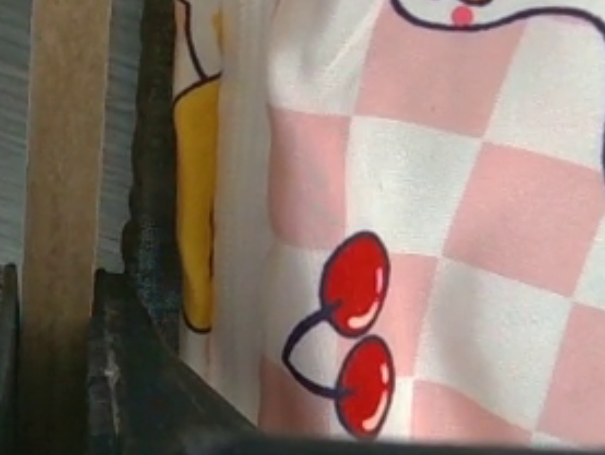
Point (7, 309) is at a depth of 11.5cm.
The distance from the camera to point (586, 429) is 23.8cm.
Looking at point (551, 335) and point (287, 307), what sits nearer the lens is point (287, 307).
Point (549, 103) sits 22.1cm from the camera.
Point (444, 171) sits 21.8cm from the camera.
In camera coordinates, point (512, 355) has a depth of 23.0cm.
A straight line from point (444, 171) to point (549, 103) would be 2.6cm long.
